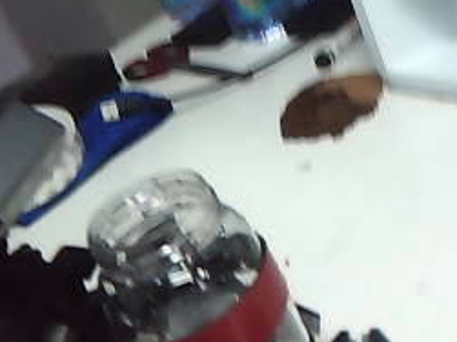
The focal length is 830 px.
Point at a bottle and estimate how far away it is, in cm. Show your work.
Pixel: (210, 322)
Opposite edges: (125, 339), (277, 269)
Apparent size = √((277 - 125)² + (339 - 269)²) = 167 px
Actual size ≈ 5.6 cm
Depth = focal length × actual size / apparent size = 830 × 5.6 / 167 = 27.8 cm
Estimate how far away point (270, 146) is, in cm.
59.0
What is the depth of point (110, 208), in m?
0.29
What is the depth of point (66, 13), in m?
2.18
